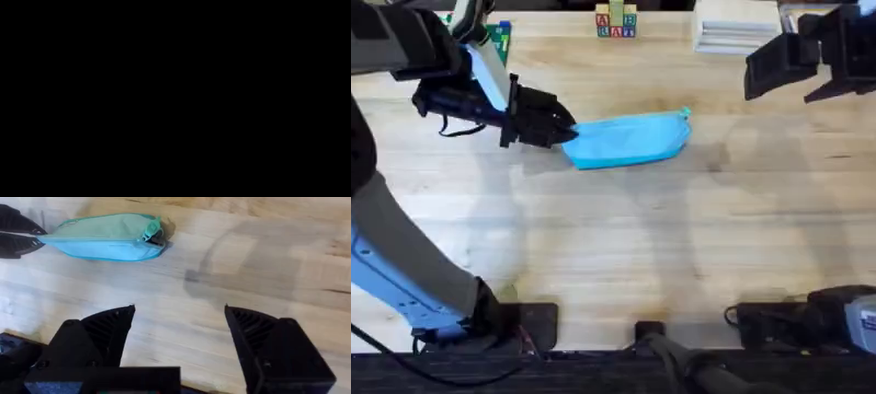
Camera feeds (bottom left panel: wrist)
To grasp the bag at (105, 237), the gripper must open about 82 millimetres.
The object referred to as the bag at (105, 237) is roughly 220 millimetres long.
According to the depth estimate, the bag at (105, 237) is 323 millimetres from the camera.
